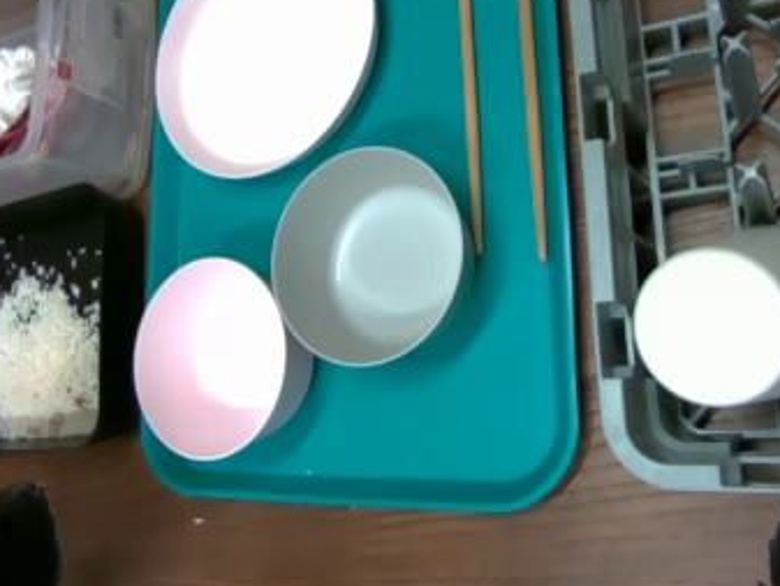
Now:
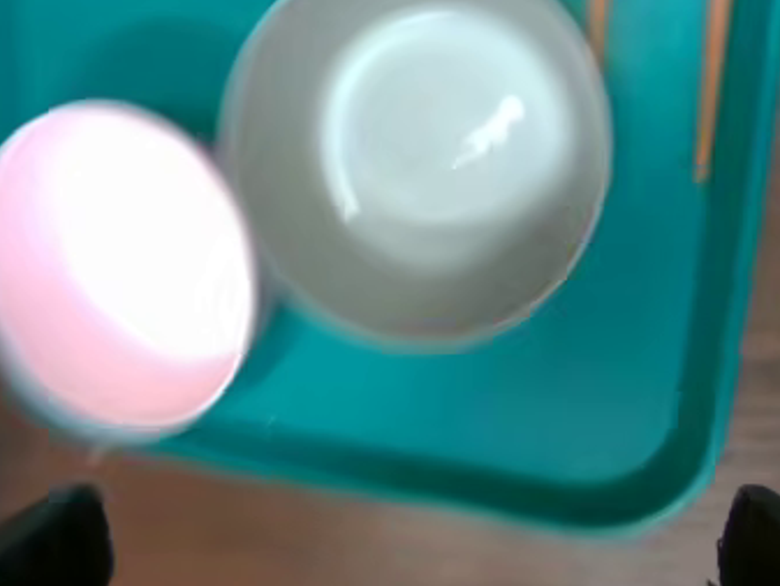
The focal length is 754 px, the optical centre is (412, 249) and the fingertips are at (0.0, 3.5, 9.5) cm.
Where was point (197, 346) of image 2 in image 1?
[252, 401]
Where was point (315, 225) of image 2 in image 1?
[329, 320]
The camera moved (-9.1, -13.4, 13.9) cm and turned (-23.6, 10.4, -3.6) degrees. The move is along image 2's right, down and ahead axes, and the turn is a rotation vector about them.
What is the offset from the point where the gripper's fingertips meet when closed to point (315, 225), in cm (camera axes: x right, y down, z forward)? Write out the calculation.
Match in image 1: (329, 320)
Lens distortion: small
Without the rotation = (329, 320) rotated by (23.6, -10.4, 3.6) degrees = (182, -14)
Parallax in y = -14 - 225 = -239 px
Pixels from centre = -14 - 249 = -263 px
Depth = (focal length * move down - pixels from centre * move ahead) / parallax = (754 * (-13.4) - (-263) * 13.9) / (-239) = (-10103.6 - (-3655.7)) / (-239) = -6447.9 / (-239) = 27.0 cm
Right of the camera = (x - centre x) * depth / focal length = (315 - 412) * 27.0 / 754 = -3.5 cm
Down from the camera = (y - centre y) * depth / focal length = (225 - 249) * 27.0 / 754 = -0.9 cm
From the fingertips = (right, down, depth) - fingertips = (-3.5, -0.9, 27.0) - (0.0, 3.5, 9.5) = (-3.5, -4.4, 17.5) cm
Is that point where the fingertips would close? no
